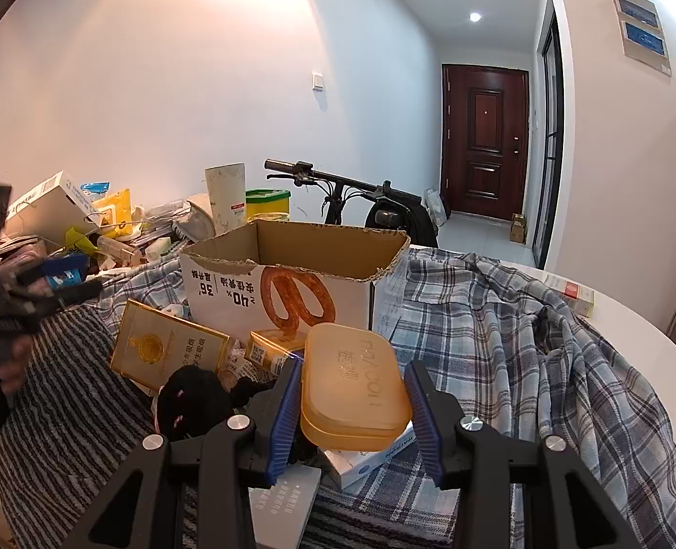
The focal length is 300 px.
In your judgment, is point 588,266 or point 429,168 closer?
point 588,266

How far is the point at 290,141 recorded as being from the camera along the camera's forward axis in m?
1.270

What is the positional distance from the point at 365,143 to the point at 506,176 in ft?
8.508

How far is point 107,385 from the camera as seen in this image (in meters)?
0.174

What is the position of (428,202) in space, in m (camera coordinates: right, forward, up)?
(1.067, 3.328, 0.866)

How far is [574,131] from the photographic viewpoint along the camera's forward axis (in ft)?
3.083

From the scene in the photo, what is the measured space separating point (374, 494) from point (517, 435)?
0.113 metres

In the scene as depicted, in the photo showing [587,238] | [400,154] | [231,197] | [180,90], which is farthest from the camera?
[400,154]

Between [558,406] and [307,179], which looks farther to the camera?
[307,179]

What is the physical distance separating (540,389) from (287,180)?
1.301 m

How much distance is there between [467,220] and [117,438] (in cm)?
410.6

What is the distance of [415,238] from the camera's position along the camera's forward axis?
1.231m

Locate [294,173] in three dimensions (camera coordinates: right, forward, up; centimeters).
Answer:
(-13.6, 87.6, 31.6)

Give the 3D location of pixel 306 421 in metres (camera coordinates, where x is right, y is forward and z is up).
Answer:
(-0.012, 0.093, -0.051)

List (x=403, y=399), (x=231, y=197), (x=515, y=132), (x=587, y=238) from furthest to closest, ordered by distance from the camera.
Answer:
(x=515, y=132) > (x=587, y=238) > (x=231, y=197) > (x=403, y=399)

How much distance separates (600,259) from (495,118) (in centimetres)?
299.9

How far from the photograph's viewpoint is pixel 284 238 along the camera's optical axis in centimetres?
37.4

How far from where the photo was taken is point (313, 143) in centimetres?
141.6

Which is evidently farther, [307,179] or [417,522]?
[307,179]

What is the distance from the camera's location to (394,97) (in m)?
2.112

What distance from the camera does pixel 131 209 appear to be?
0.591 metres

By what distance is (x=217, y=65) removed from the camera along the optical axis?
81.8cm

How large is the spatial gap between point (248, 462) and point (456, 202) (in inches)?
169.28
